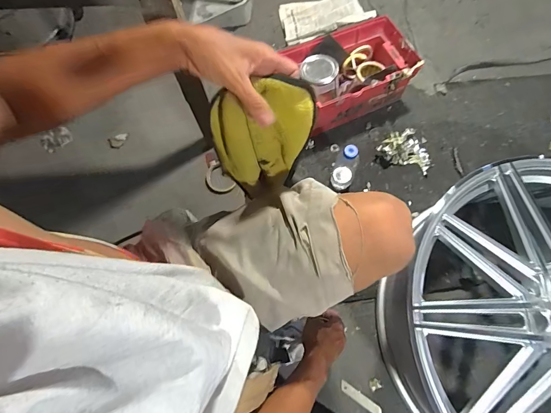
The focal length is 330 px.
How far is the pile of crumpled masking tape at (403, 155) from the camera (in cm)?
90.9
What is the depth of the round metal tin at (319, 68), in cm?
88.6
